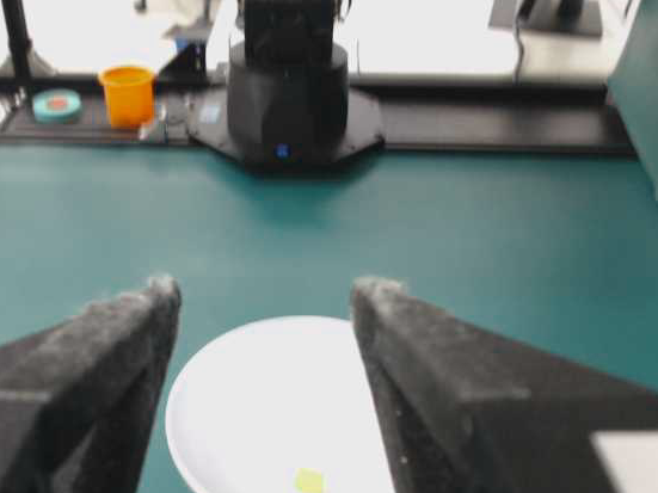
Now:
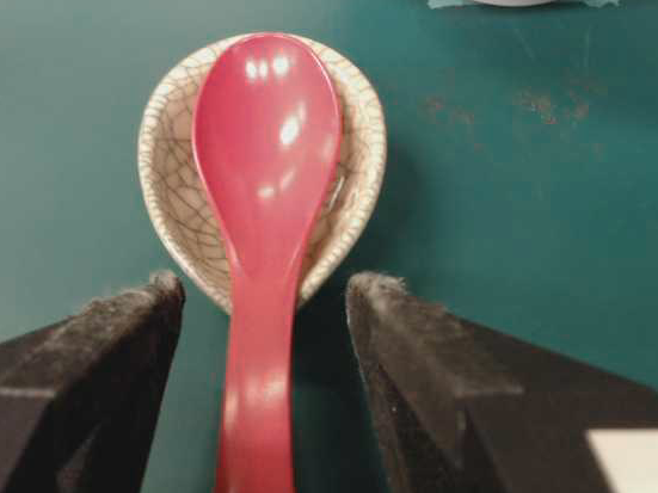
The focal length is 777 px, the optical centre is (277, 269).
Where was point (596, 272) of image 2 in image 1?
out of view
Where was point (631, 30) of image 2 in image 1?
out of view
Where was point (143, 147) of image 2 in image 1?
out of view
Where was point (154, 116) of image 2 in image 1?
out of view
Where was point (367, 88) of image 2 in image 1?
out of view
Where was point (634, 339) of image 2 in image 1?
out of view
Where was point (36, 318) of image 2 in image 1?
out of view
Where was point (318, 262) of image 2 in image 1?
out of view
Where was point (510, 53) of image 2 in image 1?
out of view
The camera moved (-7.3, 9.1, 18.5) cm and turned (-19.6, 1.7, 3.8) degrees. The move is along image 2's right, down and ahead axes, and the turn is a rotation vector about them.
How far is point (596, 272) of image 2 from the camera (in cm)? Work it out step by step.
Match in image 1: out of view, so can't triangulate
Depth by eye ≈ 21.4 cm
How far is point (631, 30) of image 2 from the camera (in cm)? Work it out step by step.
Match in image 1: out of view, so can't triangulate
Depth by eye ≈ 27.0 cm
